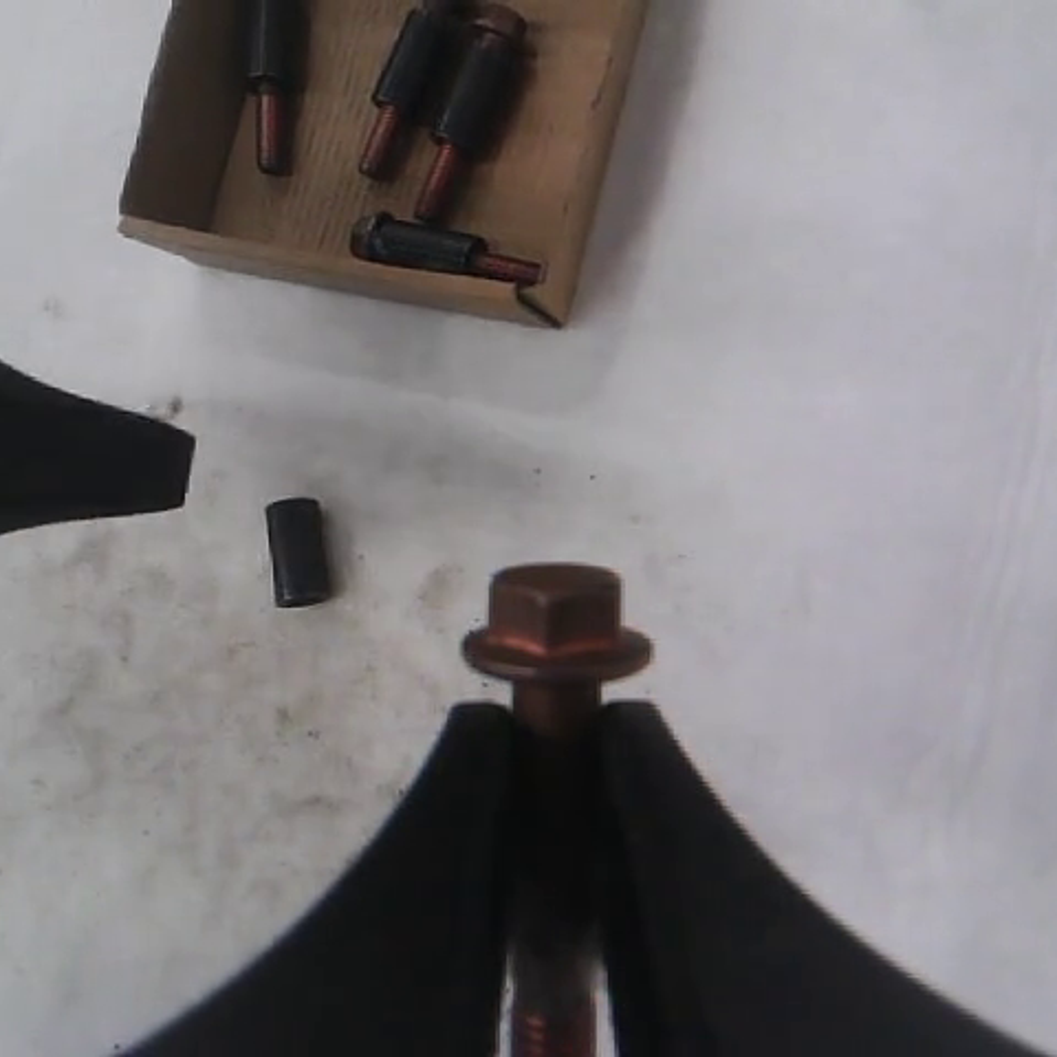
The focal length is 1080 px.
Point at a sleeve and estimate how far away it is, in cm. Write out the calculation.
Position in the image: (296, 553)
Opposite edges: (293, 498), (305, 607)
Size in pixels = sqrt((305 - 293)**2 + (607 - 498)**2) = 110 px
Real size ~ 3.7 cm
Depth = focal length * real size / size in pixels = 1080 * 3.7 / 110 = 36.3 cm
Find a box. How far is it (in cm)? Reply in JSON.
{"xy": [161, 133], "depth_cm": 37.9}
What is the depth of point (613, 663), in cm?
10.9
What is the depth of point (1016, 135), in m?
0.32
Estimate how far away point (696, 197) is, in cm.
34.6
